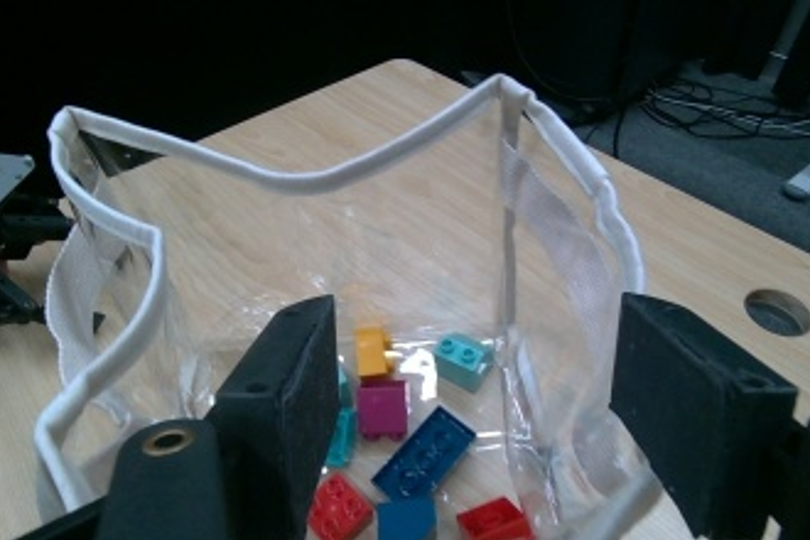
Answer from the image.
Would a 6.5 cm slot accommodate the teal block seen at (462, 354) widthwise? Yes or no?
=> Yes.
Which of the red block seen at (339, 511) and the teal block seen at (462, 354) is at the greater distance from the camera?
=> The teal block.
